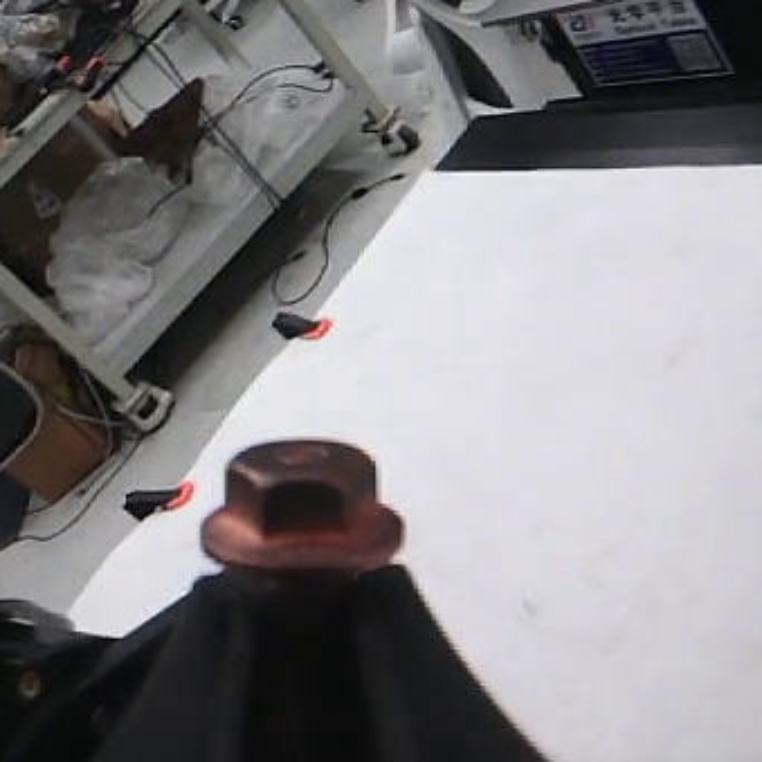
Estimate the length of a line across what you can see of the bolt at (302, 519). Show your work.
True size ~ 1.2 cm
Edges: (301, 570), (305, 442)
Size in the image = sqrt((305 - 301)**2 + (570 - 442)**2) = 128 px
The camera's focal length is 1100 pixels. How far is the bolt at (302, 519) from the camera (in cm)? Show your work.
Depth = focal length * true size / size in the image = 1100 * 1.2 / 128 = 10.3 cm
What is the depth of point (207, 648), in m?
0.10
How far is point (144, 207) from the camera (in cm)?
284.9
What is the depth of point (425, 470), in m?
0.62
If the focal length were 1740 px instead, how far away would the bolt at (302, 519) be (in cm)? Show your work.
Depth = focal length * true size / size in the image = 1740 * 1.2 / 128 = 16.3 cm
